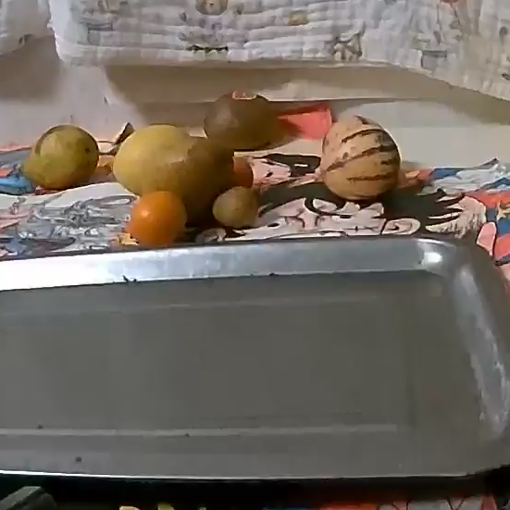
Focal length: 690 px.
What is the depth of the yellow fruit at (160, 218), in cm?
41.9
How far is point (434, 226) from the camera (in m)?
0.408
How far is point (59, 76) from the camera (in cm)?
64.9
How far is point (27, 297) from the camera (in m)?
0.365
